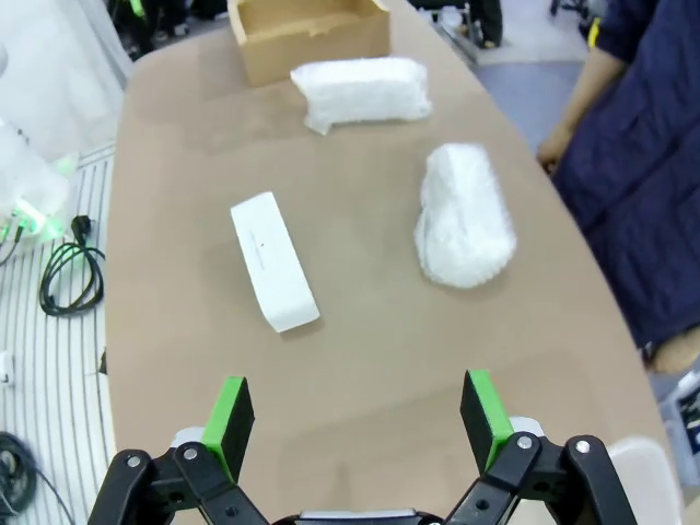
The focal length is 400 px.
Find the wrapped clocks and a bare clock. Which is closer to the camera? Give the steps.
Wrapped clocks: at (361, 91), depth ≈ 48.2 cm
Bare clock: at (272, 259), depth ≈ 36.5 cm
Comparison: 36.5 < 48.2
Answer: bare clock
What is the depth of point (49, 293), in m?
0.58
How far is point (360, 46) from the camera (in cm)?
58.6
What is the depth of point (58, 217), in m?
0.65
